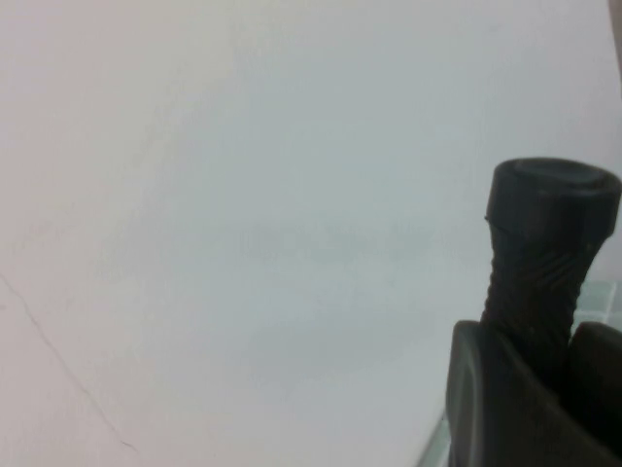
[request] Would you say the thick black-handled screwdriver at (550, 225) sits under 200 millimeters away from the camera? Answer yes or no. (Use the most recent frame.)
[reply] yes
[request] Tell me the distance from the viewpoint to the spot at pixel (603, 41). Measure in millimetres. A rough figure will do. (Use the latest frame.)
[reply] 423
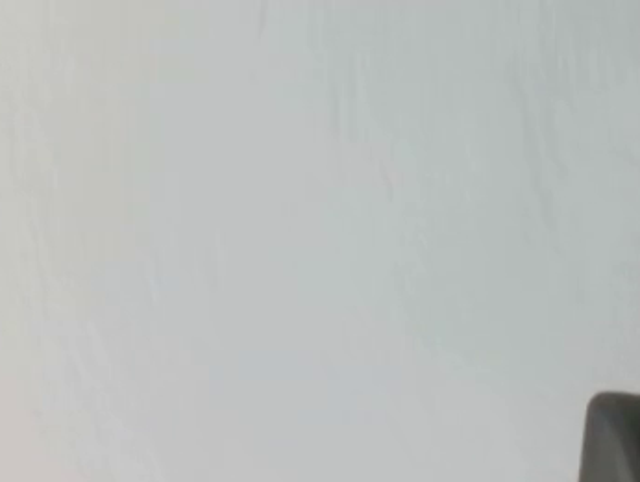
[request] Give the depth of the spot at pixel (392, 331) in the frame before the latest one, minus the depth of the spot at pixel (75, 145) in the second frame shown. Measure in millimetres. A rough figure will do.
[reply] 75
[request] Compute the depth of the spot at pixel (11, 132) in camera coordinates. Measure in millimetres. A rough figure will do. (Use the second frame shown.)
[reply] 345
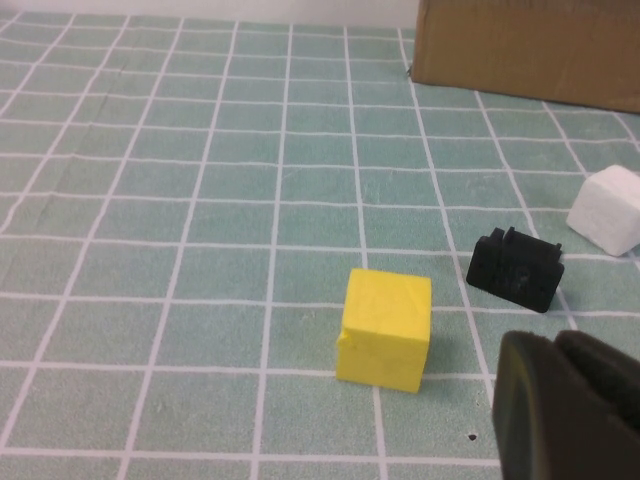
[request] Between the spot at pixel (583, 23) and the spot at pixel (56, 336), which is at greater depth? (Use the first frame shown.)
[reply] spot at pixel (583, 23)
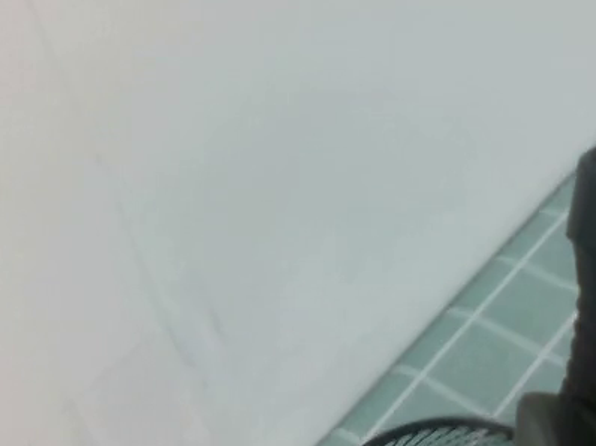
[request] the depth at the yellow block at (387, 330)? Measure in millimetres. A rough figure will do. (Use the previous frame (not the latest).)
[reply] 237
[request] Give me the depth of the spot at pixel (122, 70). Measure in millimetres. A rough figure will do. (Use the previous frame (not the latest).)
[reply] 476
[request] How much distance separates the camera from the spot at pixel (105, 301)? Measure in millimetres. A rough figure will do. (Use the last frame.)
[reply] 302
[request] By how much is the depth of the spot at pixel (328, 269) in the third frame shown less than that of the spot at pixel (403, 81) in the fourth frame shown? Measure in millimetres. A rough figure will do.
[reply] 79
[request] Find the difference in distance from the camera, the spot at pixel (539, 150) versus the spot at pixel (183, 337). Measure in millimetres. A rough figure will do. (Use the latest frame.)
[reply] 178
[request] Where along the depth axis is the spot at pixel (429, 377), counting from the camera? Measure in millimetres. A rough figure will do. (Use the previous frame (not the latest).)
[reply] 263
